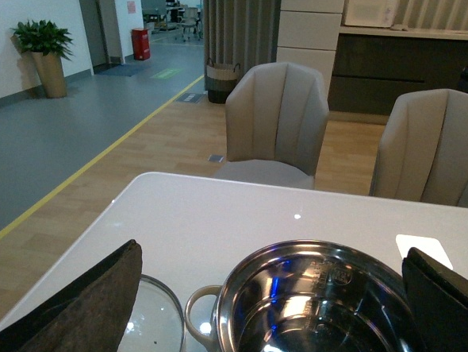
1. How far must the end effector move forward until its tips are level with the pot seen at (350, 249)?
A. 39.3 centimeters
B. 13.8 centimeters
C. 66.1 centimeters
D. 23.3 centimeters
D
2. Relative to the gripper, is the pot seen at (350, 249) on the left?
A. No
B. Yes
A
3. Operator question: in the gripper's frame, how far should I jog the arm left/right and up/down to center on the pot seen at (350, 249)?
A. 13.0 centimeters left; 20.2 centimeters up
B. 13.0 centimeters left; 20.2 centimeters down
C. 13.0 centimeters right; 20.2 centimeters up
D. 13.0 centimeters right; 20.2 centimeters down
D
